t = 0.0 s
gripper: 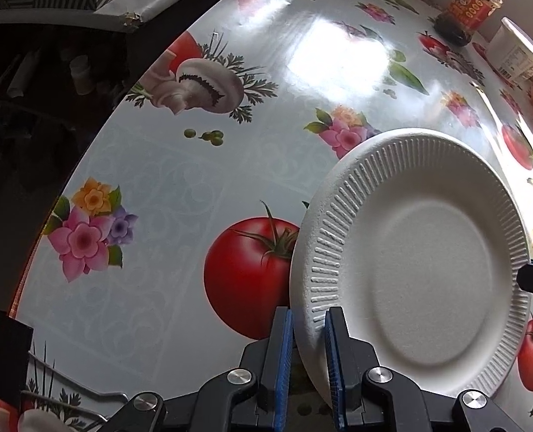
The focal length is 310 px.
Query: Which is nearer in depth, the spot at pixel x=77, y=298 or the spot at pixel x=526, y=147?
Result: In the comparison between the spot at pixel x=77, y=298 and the spot at pixel x=526, y=147, the closer to the camera is the spot at pixel x=77, y=298.
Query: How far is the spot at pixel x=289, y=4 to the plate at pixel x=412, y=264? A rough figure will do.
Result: The estimated distance from the plate at pixel x=412, y=264 to the spot at pixel x=289, y=4 is 12 in.
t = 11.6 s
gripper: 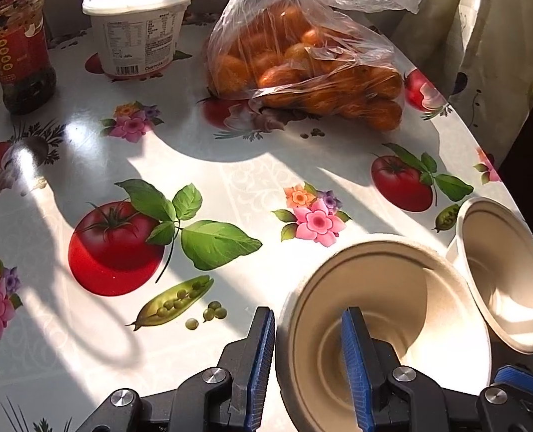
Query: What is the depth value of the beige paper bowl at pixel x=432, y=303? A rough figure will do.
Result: The distance from the camera to the beige paper bowl at pixel x=432, y=303 comes out to 6 in.
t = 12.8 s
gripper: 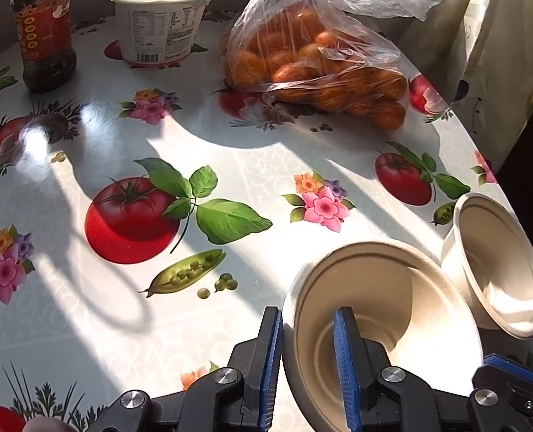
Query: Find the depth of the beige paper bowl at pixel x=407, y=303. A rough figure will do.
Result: The picture puts the beige paper bowl at pixel x=407, y=303 at a depth of 7 in.
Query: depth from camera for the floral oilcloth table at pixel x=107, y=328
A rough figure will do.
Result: The floral oilcloth table at pixel x=107, y=328 appears at a camera distance of 6 in.
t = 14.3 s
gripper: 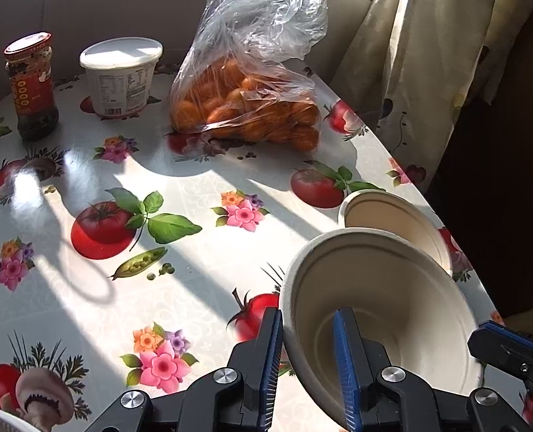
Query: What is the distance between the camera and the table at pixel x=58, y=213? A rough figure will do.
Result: From the viewpoint of this photo, the table at pixel x=58, y=213 is 10 in away.
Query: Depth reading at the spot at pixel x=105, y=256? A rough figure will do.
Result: The spot at pixel x=105, y=256 appears at a camera distance of 10 in.
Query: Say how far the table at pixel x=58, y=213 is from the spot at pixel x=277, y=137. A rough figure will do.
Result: The distance of the table at pixel x=58, y=213 from the spot at pixel x=277, y=137 is about 11 in.
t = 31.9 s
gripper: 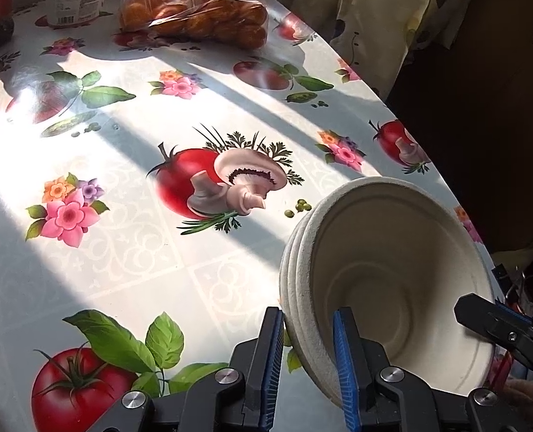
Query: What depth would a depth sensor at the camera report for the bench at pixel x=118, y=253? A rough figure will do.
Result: From the lens, the bench at pixel x=118, y=253 is about 7 in away.
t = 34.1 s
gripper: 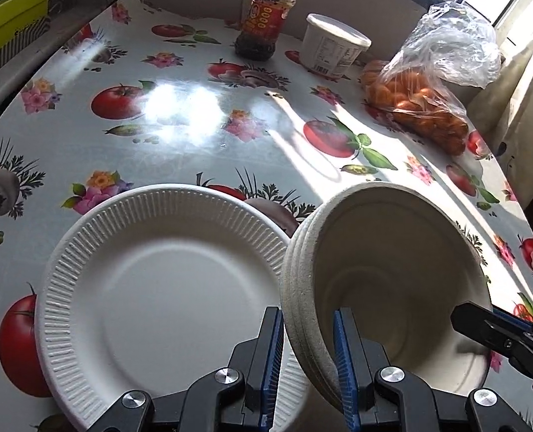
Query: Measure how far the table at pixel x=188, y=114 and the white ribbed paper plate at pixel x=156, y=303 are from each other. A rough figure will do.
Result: The actual distance between the table at pixel x=188, y=114 and the white ribbed paper plate at pixel x=156, y=303 is close to 8 in.
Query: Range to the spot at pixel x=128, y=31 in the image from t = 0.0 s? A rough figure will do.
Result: Relative to the camera, the spot at pixel x=128, y=31 in the image from t = 0.0 s sits at a depth of 10 in.
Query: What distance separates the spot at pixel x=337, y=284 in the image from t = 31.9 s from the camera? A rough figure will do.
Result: As far as I can tell, the spot at pixel x=337, y=284 in the image from t = 31.9 s is 7 in from the camera.
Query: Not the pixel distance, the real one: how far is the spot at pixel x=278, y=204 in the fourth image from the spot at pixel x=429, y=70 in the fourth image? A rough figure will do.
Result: Measured point to point, the spot at pixel x=278, y=204 in the fourth image and the spot at pixel x=429, y=70 in the fourth image are 16 in apart.
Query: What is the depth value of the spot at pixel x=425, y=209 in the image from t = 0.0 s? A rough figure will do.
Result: From where the picture was taken, the spot at pixel x=425, y=209 in the image from t = 0.0 s is about 6 in away.
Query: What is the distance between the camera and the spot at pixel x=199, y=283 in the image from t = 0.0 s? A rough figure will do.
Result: The z-distance from the camera to the spot at pixel x=199, y=283 in the image from t = 0.0 s is 6 in.
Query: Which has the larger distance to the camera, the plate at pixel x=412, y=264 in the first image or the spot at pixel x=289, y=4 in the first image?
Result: Between the plate at pixel x=412, y=264 in the first image and the spot at pixel x=289, y=4 in the first image, the more distant from the lens is the spot at pixel x=289, y=4 in the first image.
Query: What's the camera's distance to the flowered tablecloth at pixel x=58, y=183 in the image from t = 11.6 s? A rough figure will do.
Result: In camera coordinates, the flowered tablecloth at pixel x=58, y=183 in the image from t = 11.6 s has a depth of 8 in.
